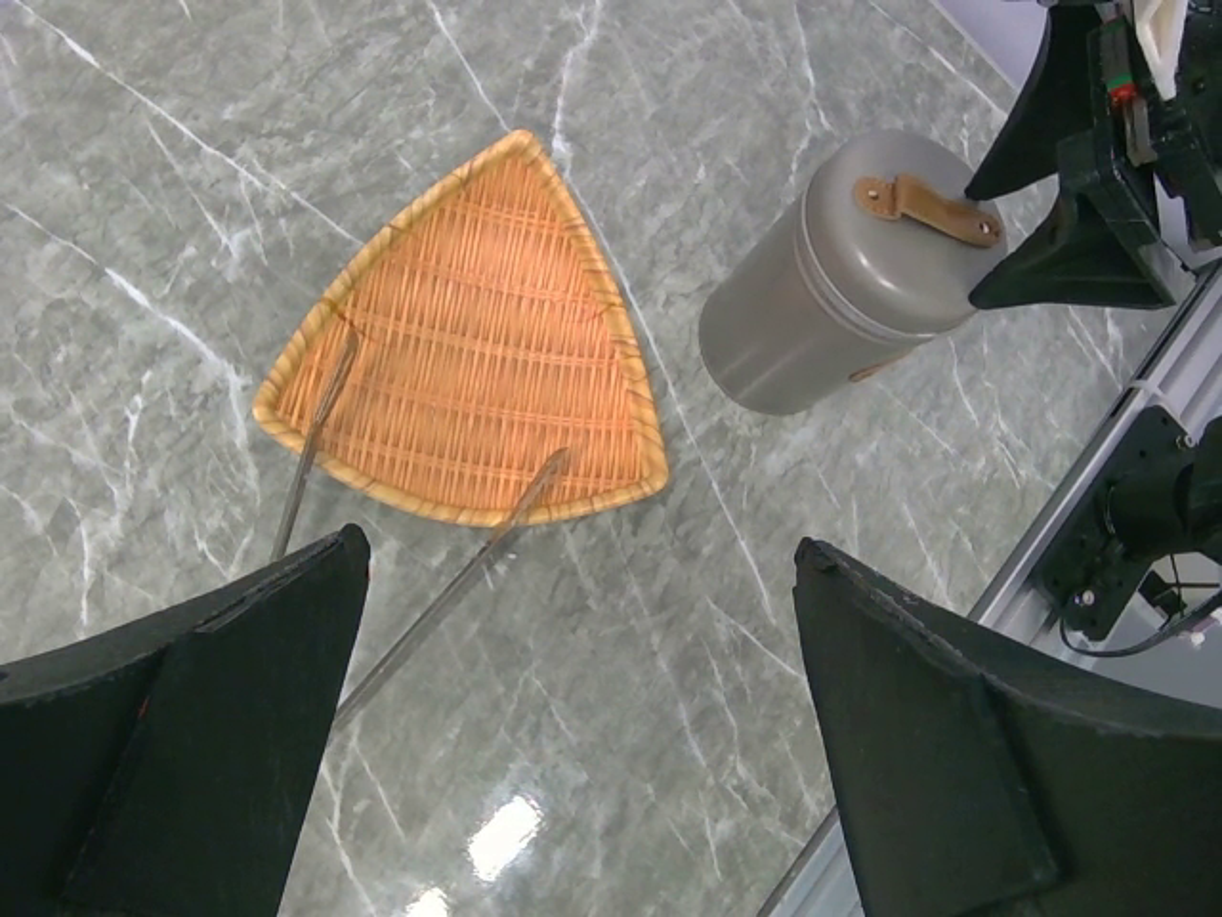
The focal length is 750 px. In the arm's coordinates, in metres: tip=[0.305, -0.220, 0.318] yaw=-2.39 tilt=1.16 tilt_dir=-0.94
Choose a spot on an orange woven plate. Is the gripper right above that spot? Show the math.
Orange woven plate: pixel (499, 358)
Spot straight below the gripper: (470, 623)
Offset right in the image ≈ 0.007 m
Offset up in the image ≈ 0.160 m
Image right, in the arm's axes = (cos(yaw), sin(yaw)) = (cos(-2.39), sin(-2.39)) = (-0.731, -0.683)
Image up, in the arm's axes = (-sin(yaw), cos(yaw)) = (0.683, -0.731)
Move = offset right * image right + offset up * image up = 0.007 * (-0.731, -0.683) + 0.160 * (0.683, -0.731) = (0.104, -0.122) m
Target = tip + move = (0.305, -0.220) + (0.104, -0.122) = (0.409, -0.342) m
Length of the move = sqrt(0.104^2 + (-0.122)^2) = 0.160 m
Lined up (within 0.02 m)? 0.160 >= 0.02, so no
